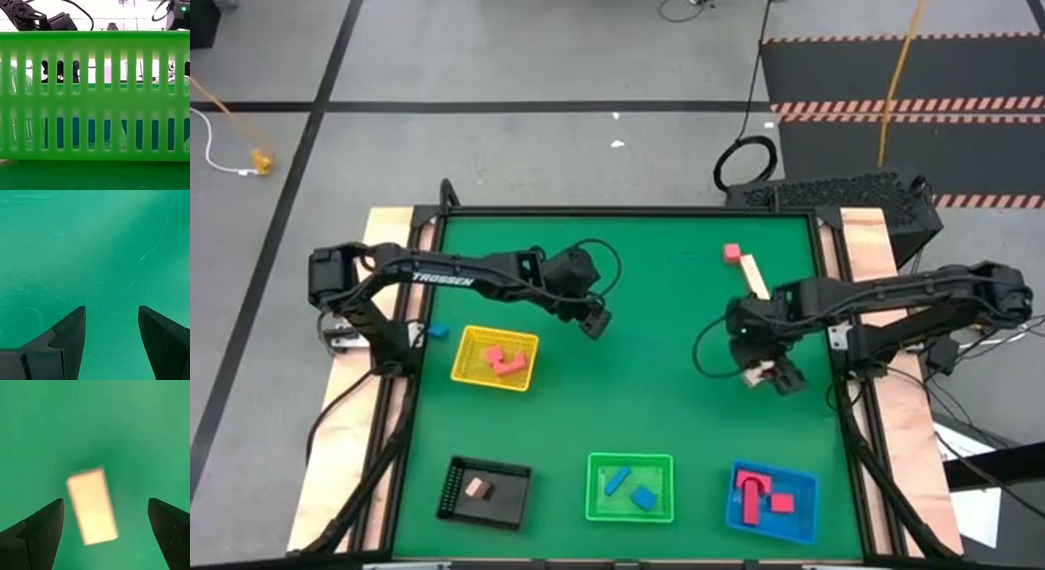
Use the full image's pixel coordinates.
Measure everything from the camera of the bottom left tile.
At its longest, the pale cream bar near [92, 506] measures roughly 6.3 centimetres.
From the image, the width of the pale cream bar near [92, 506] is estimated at 3.2 centimetres.
